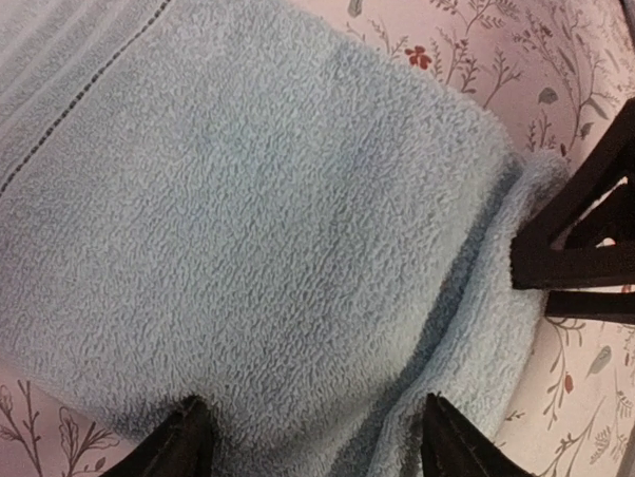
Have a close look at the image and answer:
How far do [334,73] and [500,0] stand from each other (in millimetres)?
167

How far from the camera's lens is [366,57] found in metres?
0.123

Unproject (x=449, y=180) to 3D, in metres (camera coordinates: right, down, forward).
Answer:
(0.046, -0.020, 0.117)

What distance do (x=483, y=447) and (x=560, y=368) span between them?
0.112 meters

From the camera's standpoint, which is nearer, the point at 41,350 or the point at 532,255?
the point at 41,350

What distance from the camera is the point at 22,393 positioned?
0.082m

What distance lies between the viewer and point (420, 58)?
0.147 metres

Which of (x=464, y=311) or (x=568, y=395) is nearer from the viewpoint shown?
(x=464, y=311)

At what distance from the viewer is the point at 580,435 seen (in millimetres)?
137

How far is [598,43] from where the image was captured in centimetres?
22.3

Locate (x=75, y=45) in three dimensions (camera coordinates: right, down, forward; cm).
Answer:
(-8.7, -6.9, 9.6)

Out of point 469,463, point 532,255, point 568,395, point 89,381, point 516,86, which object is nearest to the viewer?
point 469,463

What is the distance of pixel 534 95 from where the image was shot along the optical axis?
16.8cm

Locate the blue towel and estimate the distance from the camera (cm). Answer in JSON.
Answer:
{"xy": [253, 218], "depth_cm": 10.3}

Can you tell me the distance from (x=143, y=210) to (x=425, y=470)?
0.110m

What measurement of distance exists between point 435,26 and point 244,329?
167 mm

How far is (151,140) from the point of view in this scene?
98 mm

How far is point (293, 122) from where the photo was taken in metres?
0.112
